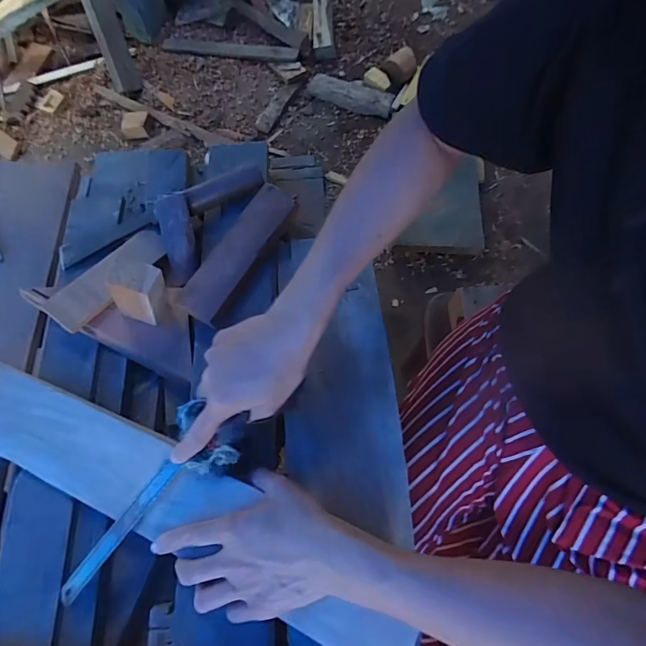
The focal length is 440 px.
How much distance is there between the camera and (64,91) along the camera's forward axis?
1.558 metres

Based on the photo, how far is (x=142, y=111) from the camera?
148.1 cm

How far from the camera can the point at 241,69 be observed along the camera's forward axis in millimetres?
1589

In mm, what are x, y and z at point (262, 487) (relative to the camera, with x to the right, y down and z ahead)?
(-54, 146, 387)

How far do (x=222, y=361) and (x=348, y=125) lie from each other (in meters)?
1.328

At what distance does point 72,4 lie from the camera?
1.505 meters

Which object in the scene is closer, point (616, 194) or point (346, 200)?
point (616, 194)

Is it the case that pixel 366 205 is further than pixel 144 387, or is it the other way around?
pixel 144 387

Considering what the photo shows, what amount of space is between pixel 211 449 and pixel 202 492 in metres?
0.044

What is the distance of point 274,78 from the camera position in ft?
5.166

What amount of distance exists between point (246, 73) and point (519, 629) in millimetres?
1759

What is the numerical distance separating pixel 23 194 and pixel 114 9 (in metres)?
1.297

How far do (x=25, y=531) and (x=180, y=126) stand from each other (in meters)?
1.370

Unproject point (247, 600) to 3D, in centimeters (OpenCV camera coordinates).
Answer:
(-6.0, 22.0, 34.6)

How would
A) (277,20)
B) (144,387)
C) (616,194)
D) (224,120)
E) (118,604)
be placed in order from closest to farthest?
(616,194) → (118,604) → (144,387) → (224,120) → (277,20)

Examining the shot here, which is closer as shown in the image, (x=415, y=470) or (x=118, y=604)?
(x=118, y=604)

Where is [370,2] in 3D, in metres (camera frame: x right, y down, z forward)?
(0.192, -1.280, 1.741)

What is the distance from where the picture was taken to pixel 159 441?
1.375 feet

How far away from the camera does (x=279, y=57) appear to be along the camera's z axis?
5.215ft

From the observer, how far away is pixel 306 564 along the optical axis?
32.6 cm

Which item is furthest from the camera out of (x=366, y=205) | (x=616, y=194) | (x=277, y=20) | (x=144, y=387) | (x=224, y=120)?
(x=277, y=20)

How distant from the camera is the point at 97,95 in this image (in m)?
1.545

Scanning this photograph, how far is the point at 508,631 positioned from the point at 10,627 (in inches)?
16.60
